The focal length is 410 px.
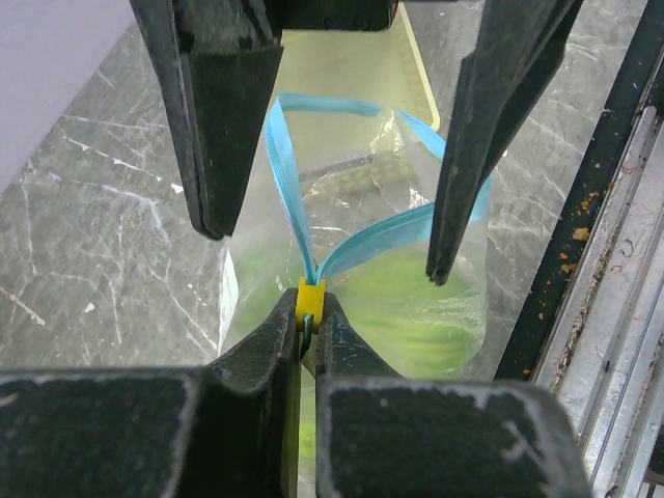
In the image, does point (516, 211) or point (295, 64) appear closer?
point (516, 211)

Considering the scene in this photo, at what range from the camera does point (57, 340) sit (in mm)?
479

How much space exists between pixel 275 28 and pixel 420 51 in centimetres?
43.1

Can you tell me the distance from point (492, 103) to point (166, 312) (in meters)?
0.441

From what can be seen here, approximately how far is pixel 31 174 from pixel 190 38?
654 mm

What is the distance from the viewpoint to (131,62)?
63.1cm

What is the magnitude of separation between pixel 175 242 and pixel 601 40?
531 mm

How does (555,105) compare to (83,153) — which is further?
(83,153)

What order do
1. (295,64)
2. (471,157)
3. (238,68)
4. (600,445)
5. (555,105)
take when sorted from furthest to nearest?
1. (295,64)
2. (555,105)
3. (600,445)
4. (238,68)
5. (471,157)

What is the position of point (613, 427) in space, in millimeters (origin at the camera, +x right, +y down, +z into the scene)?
(222, 138, 315)

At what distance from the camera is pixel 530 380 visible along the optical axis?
0.349 m

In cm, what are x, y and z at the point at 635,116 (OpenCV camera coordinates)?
(31.0, -13.8, 40.9)

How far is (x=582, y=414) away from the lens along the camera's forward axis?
1.062 ft

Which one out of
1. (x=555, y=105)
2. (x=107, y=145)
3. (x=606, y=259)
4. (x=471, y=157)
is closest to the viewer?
(x=471, y=157)

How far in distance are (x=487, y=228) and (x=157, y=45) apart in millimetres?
344

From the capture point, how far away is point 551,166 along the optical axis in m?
0.402

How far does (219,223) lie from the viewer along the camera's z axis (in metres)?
0.118

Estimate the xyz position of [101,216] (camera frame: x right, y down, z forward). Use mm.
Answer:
(-303, -47, 531)

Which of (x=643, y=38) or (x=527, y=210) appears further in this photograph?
(x=643, y=38)

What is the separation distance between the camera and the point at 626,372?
0.326 m

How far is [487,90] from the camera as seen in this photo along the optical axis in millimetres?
84

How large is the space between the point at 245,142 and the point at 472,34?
18.59 inches

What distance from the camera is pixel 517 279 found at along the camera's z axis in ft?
1.223
